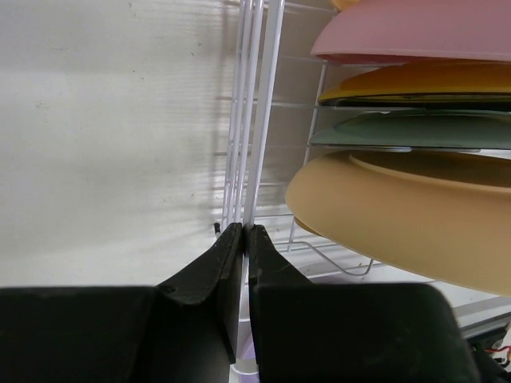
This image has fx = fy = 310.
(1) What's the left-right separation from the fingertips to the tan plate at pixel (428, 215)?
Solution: right 7.3 cm
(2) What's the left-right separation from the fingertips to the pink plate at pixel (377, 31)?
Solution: right 5.2 cm
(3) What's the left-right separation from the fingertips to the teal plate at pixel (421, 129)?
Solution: right 8.6 cm
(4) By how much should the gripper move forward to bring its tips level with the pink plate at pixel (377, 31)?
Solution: 4.2 cm
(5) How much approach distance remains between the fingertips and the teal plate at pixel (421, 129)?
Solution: 3.9 cm
